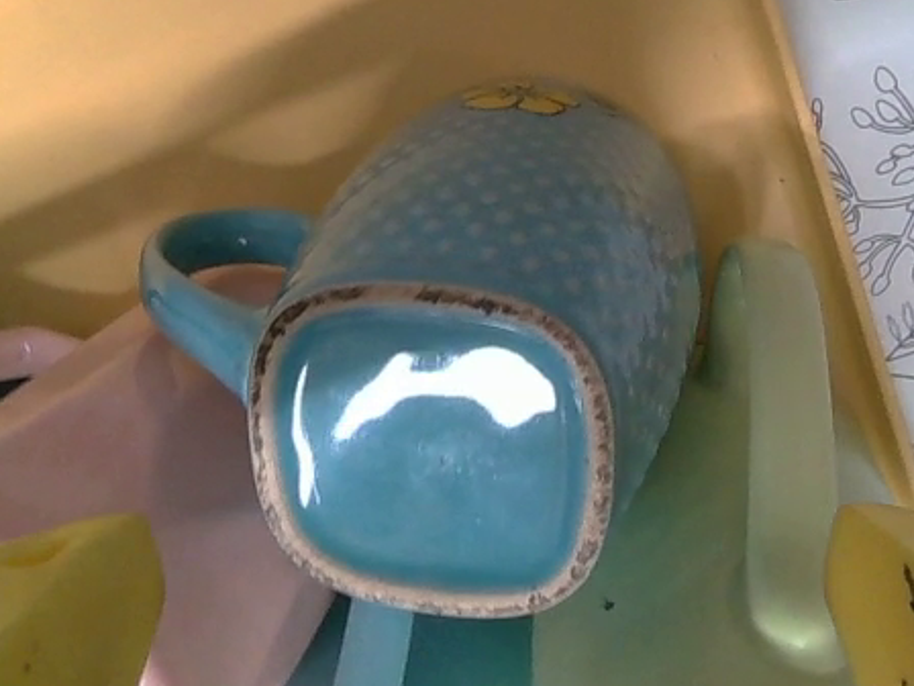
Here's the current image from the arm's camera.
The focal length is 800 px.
Moving the gripper 6cm ahead, are its fingertips carried past the pale mug @ column 768, row 468? Write 1 for yes and 0 for no.
1
Does shifting the gripper rightward move it toward the pale mug @ column 768, row 468? Write 1 for yes and 0 for no.
1
